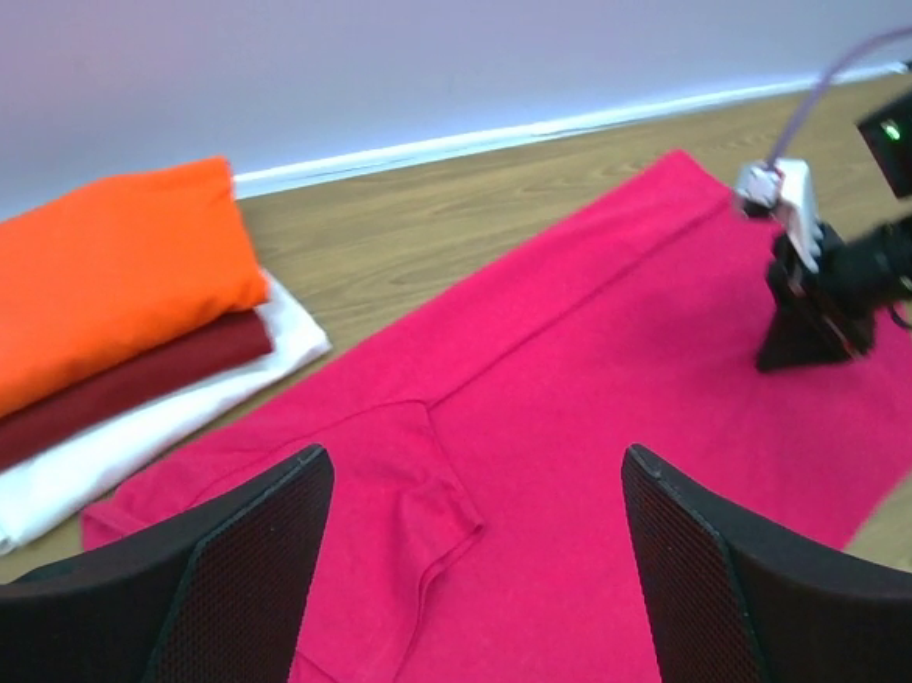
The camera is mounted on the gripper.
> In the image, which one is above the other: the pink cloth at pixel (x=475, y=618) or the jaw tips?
The jaw tips appear above the pink cloth at pixel (x=475, y=618) in the image.
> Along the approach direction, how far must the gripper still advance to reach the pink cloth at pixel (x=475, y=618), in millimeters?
Around 58 mm to go.
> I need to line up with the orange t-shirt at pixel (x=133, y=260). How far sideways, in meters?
Estimate: 0.251 m to the left.
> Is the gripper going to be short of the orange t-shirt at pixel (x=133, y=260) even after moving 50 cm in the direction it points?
no
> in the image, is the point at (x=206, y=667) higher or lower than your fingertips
The point at (x=206, y=667) is lower in the image.
